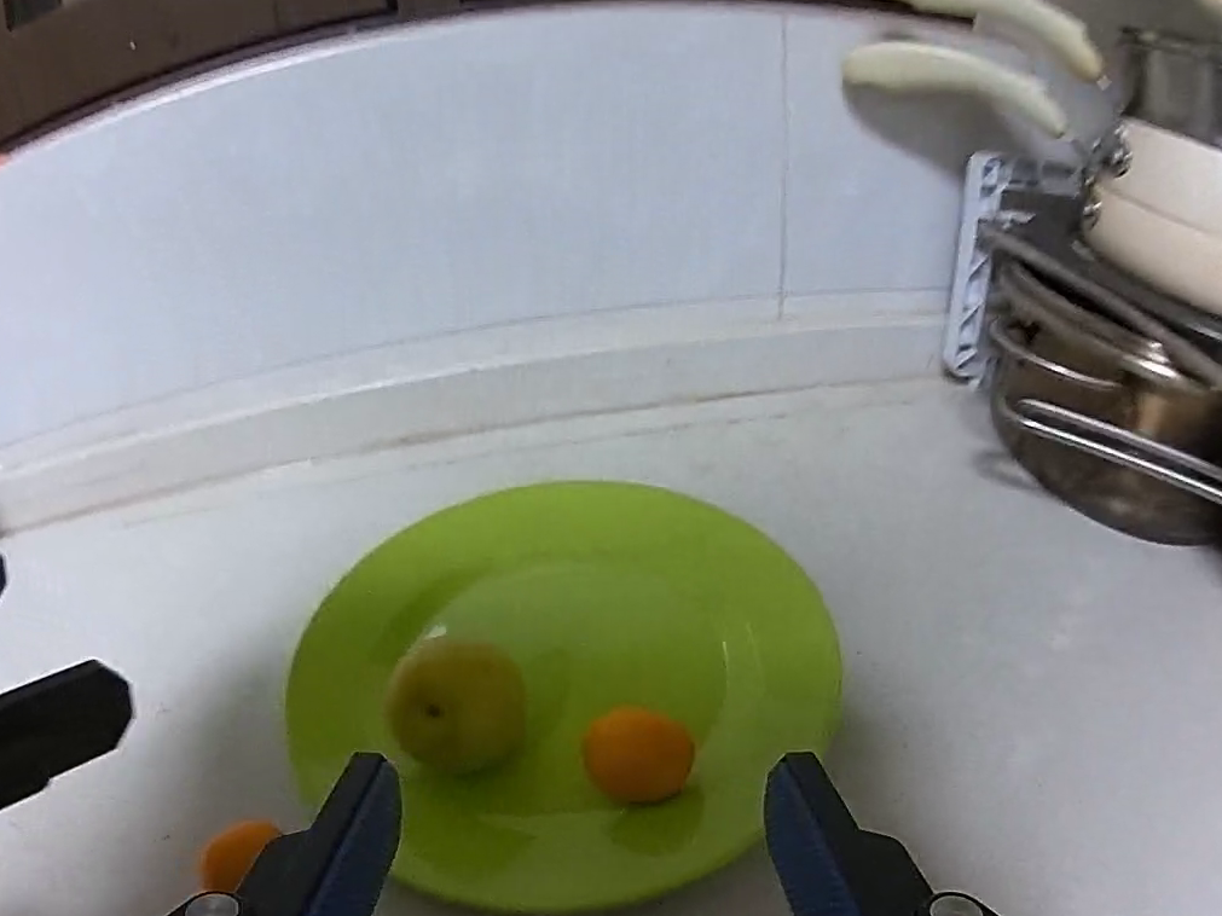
Checking: how far is the small orange at (635, 749) from the yellow-green fruit at (453, 701)?
(A) 6.2 cm
(B) 4.4 cm
Answer:
A
The small orange at (635, 749) width?
(A) 3.7 cm
(B) 1.2 cm
(C) 0.7 cm
(D) 2.1 cm
Answer:
A
the depth at the yellow-green fruit at (453, 701)?
(A) 13.5 cm
(B) 43.0 cm
(C) 76.9 cm
(D) 24.1 cm
Answer:
D
When you look at this photo, can you tell me which of the two, the plate at (615, 591) or the small orange at (635, 749), is positioned farther away from the camera that took it?
(A) the small orange
(B) the plate
Answer:
B
